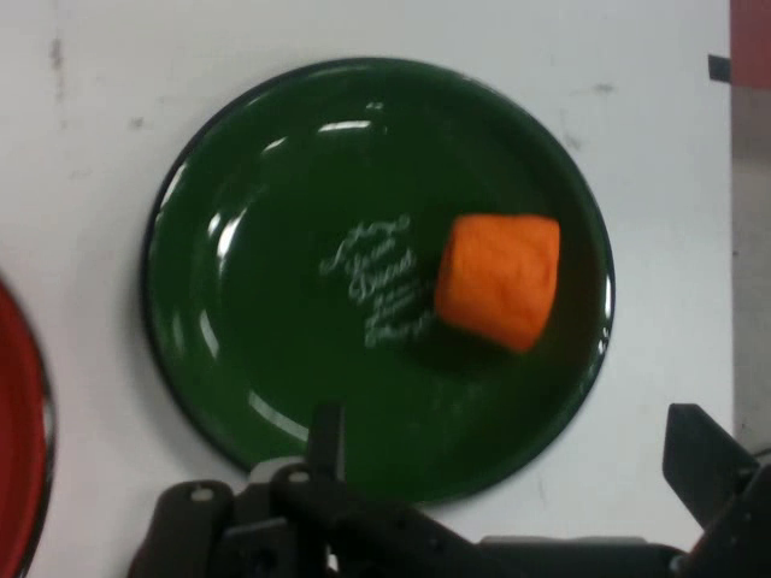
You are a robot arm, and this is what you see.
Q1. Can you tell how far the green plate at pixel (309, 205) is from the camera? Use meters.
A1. 0.380 m.

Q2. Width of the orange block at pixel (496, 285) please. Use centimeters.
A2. 5.5 cm.

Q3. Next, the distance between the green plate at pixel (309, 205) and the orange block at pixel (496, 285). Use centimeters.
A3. 10.9 cm.

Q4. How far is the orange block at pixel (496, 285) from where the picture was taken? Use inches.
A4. 13.3 in.

